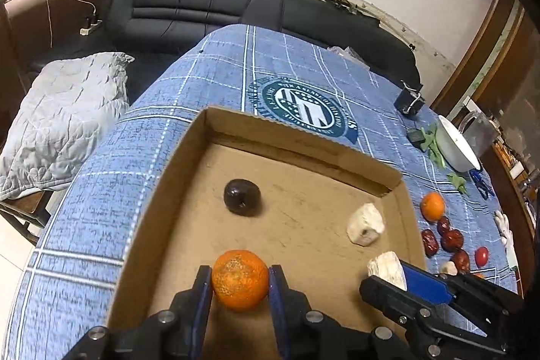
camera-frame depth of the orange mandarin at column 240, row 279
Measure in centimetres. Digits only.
10.3
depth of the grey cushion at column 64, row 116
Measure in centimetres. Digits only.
39.1
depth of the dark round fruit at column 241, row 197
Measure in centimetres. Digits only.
15.3
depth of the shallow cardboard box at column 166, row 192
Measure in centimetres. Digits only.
13.3
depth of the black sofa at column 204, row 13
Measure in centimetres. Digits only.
81.7
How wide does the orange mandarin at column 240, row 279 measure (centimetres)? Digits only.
2.7
